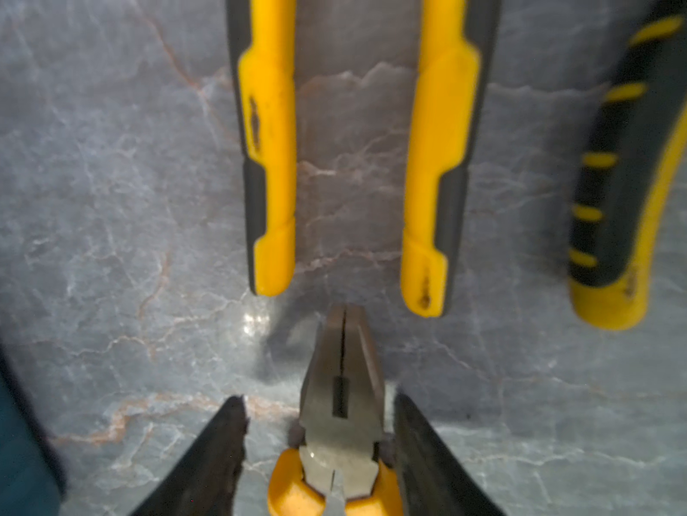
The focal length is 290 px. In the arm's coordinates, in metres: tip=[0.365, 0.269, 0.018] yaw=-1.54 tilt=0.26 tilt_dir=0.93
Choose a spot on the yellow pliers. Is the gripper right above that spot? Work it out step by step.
Yellow pliers: at (457, 22)
Going straight down, the gripper lands at: (317, 415)
Gap right in the image ≈ 0.026 m
Gap up in the image ≈ 0.097 m
Image right, in the arm's axes = (cos(yaw), sin(yaw)) = (cos(-1.54), sin(-1.54)) = (0.031, -1.000)
Image up, in the arm's axes = (-sin(yaw), cos(yaw)) = (1.000, 0.031)
Move = gap right × image right + gap up × image up = 0.026 × (0.031, -1.000) + 0.097 × (1.000, 0.031) = (0.098, -0.023) m
Goal = tip + move = (0.365, 0.269) + (0.098, -0.023) = (0.463, 0.246) m
Length of the move = √(0.098² + (-0.023)²) = 0.101 m
Lined up (within 0.02 m)? 0.101 ≥ 0.02, so no
